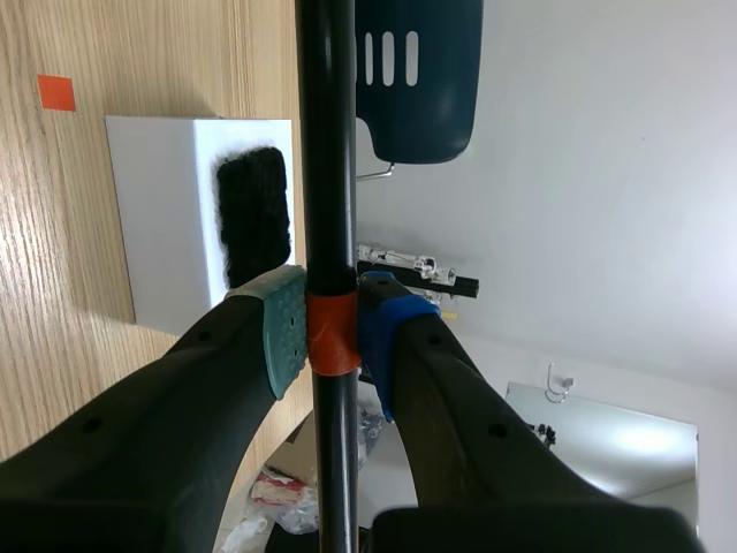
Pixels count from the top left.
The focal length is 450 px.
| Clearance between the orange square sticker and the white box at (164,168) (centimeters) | 2 |
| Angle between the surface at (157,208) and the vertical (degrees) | 1 |
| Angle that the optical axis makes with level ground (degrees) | 21 |
